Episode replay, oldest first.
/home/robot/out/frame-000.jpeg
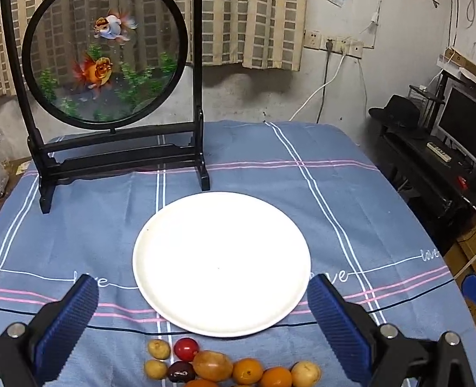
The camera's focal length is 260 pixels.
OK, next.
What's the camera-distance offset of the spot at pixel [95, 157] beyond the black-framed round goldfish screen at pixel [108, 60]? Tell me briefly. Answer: The gap is 11.1 cm.
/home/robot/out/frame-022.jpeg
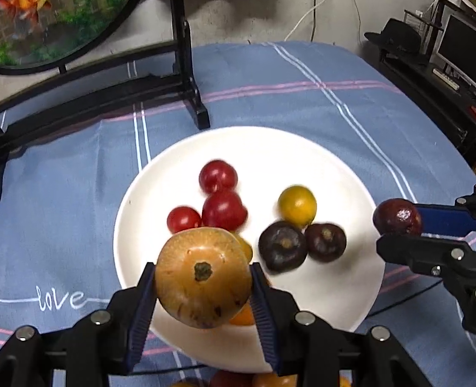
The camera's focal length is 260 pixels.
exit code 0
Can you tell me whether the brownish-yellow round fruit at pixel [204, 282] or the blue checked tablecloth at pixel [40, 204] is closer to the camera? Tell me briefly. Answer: It looks like the brownish-yellow round fruit is nearer.
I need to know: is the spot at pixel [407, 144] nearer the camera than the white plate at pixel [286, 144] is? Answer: no
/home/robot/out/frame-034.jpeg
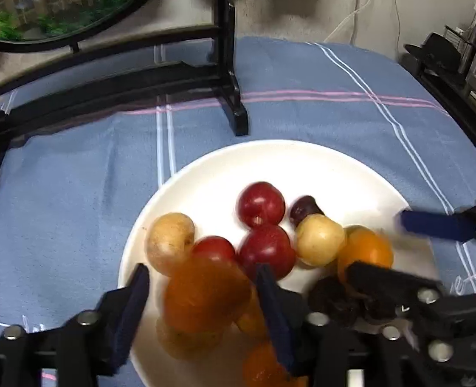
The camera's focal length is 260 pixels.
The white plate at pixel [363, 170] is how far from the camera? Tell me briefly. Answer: 23.3 cm.
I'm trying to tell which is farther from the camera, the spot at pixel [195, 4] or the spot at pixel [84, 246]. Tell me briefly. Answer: The spot at pixel [195, 4], by depth.
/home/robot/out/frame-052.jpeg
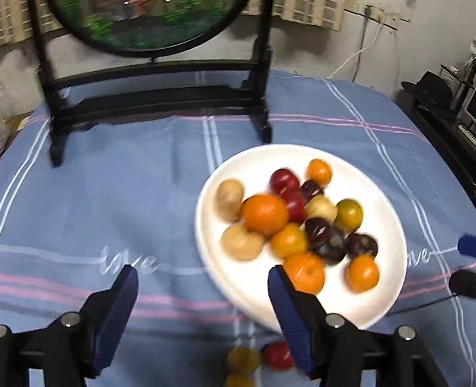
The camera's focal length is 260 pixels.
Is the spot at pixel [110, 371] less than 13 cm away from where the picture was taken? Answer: no
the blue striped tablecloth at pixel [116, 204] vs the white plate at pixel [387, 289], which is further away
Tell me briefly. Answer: the blue striped tablecloth
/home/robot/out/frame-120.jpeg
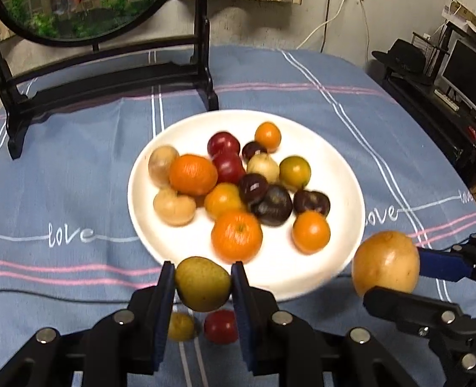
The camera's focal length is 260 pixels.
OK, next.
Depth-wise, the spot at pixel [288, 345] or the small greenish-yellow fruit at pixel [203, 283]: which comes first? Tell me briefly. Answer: Looks like the spot at pixel [288, 345].
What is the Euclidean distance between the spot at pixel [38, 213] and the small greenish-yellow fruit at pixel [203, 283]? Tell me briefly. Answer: 26.0 cm or so.
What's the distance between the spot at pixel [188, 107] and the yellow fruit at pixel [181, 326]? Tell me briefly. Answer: They're about 33.8 cm apart.
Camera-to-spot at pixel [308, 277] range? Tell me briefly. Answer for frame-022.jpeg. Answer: It's roughly 22.9 cm from the lens.
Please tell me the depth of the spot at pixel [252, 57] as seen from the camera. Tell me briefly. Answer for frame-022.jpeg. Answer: About 46.9 cm from the camera.
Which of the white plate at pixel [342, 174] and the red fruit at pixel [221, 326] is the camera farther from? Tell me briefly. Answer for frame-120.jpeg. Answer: The more distant is the white plate.
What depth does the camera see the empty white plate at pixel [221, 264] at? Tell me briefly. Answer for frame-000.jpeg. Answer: Roughly 38.1 cm from the viewpoint.
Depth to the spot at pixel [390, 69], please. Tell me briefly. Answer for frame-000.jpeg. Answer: Depth: 115.9 cm.
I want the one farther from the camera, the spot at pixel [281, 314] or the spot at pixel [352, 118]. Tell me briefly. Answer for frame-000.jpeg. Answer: The spot at pixel [352, 118] is the more distant one.
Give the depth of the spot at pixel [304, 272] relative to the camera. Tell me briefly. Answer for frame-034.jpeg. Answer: The depth is 19.8 cm.
